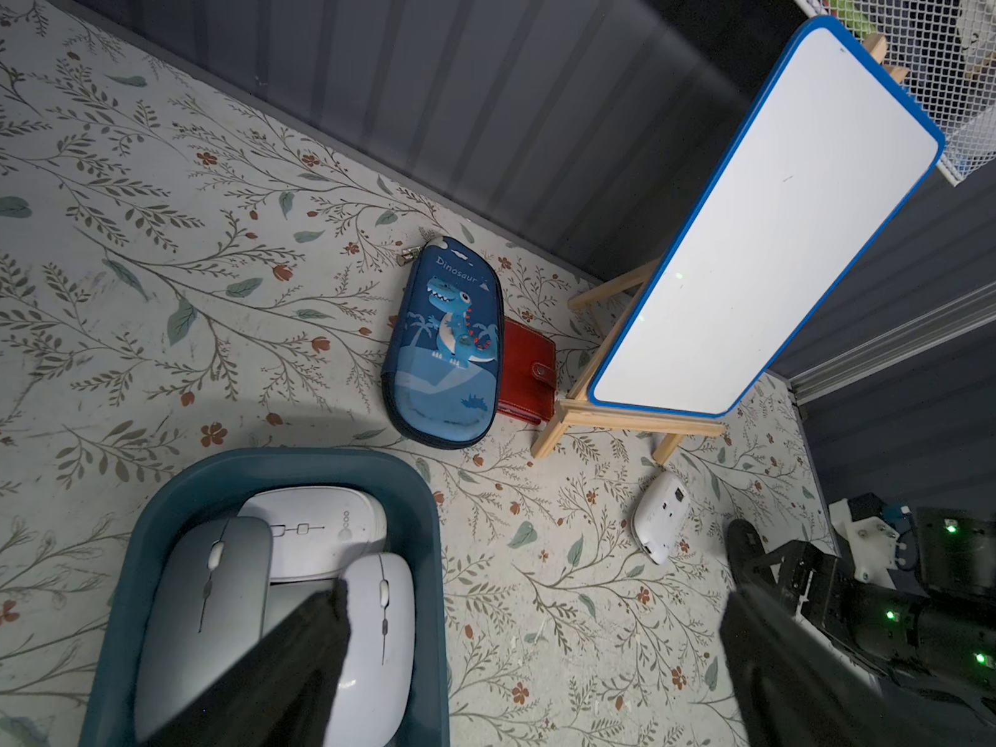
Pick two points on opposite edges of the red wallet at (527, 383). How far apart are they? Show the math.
Real size ≈ 10.3 cm
Endpoints: (524, 420), (532, 329)
Size in pixels = √((532 − 524)² + (420 − 329)²) = 91 px
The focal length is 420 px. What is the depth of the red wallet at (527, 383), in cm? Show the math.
Depth = focal length × real size ÷ size in pixels = 420 × 10.3 ÷ 91 = 47.5 cm
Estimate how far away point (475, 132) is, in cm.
49.5
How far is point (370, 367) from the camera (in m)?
0.39
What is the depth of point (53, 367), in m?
0.28
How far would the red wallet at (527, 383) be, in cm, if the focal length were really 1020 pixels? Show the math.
Depth = focal length × real size ÷ size in pixels = 1020 × 10.3 ÷ 91 = 115.5 cm
